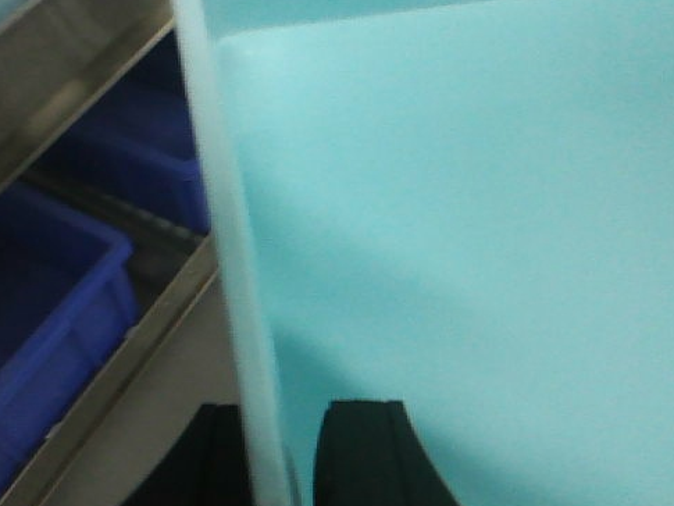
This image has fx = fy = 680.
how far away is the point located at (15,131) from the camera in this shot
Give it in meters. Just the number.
0.463
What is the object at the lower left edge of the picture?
It is a dark blue plastic bin.
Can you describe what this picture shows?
A close view of a smooth, light turquoise container with two dark gripper fingers at its near wall, and blue plastic bins beside a metal rail on the left.
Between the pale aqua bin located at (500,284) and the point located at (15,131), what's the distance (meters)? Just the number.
0.395
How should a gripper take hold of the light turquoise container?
It should pinch the thin side wall at the rim, with one finger inside and one outside, and lift gently while keeping it level.
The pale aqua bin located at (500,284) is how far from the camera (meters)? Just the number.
0.185
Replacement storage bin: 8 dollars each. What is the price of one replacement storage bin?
One replacement storage bin costs 8 dollars.
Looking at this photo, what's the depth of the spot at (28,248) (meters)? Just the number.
0.915
